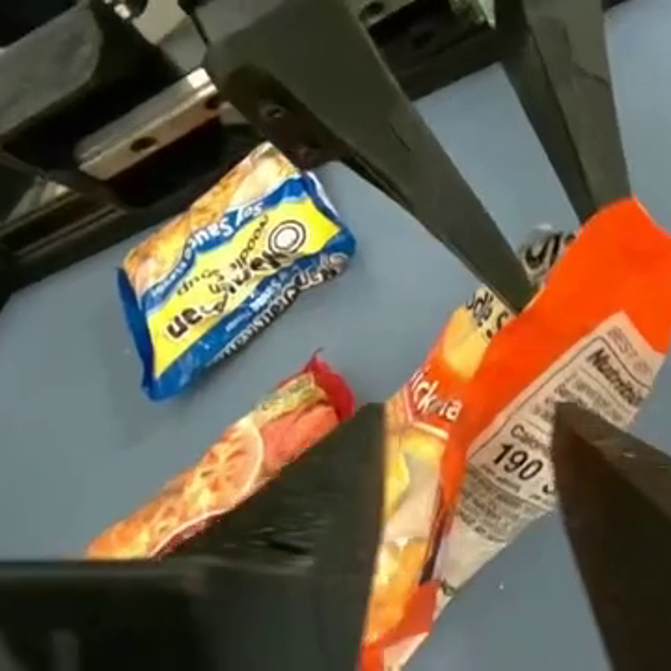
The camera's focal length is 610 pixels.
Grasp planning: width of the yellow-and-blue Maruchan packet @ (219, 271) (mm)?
125
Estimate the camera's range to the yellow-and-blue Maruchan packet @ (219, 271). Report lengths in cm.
31.9
